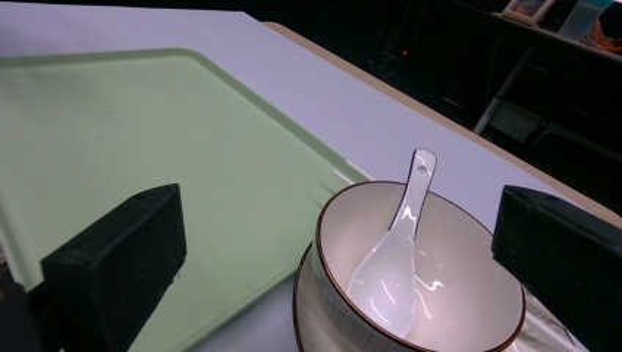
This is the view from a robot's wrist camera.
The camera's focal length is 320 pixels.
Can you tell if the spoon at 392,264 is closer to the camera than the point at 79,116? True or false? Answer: True.
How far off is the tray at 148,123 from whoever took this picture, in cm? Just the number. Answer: 32.2
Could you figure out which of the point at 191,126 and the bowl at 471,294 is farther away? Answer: point at 191,126
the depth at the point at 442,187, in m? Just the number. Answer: 0.357
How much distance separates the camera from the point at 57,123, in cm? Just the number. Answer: 29.1
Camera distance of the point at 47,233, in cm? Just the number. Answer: 20.8
